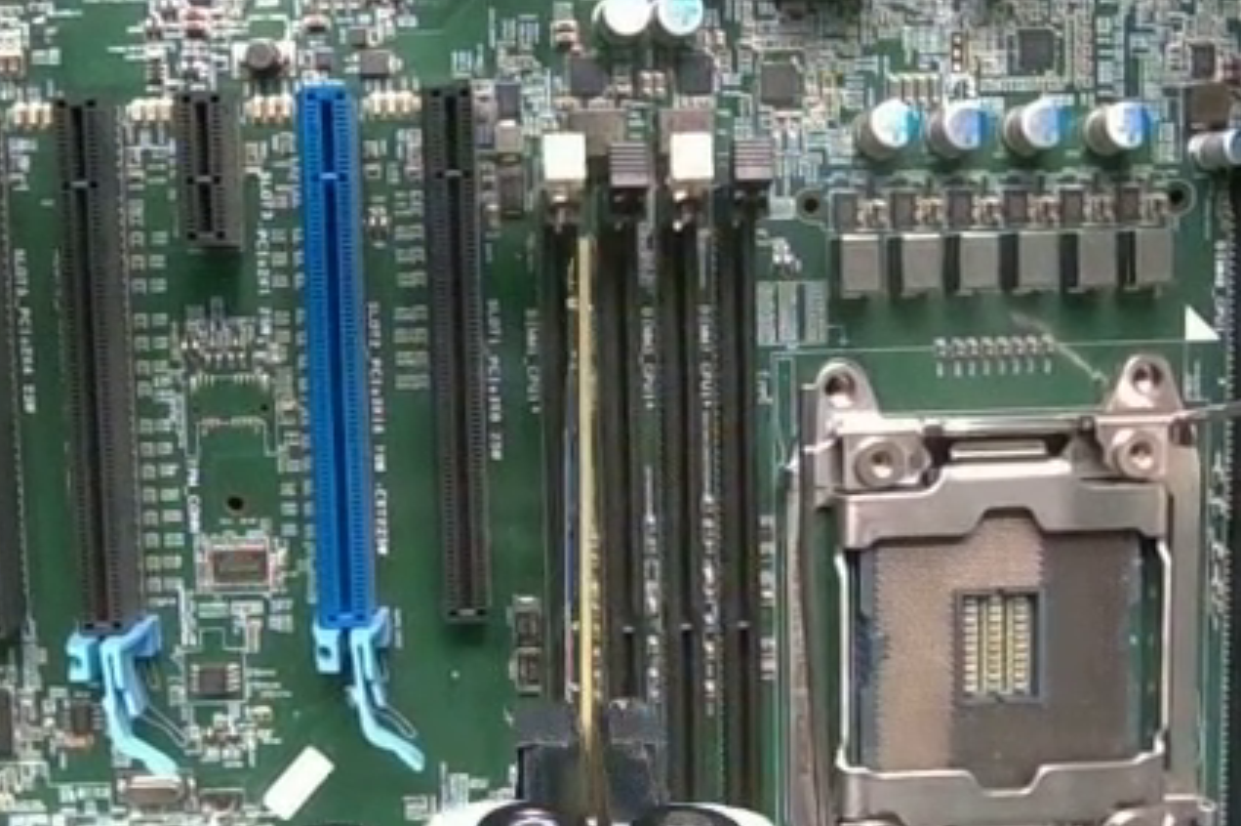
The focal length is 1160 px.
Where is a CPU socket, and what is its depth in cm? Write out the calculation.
Position in the image: (1020, 622)
Opposite edges: (834, 637), (1200, 626)
Apparent size = √((1200 - 834)² + (637 - 626)²) = 366 px
Physical size ≈ 6.8 cm
Depth = focal length × physical size / apparent size = 1160 × 6.8 / 366 = 21.6 cm
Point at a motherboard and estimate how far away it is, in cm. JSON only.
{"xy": [446, 294], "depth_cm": 19.2}
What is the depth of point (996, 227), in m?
0.202
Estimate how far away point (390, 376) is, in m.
0.201
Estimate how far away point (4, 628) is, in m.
0.191
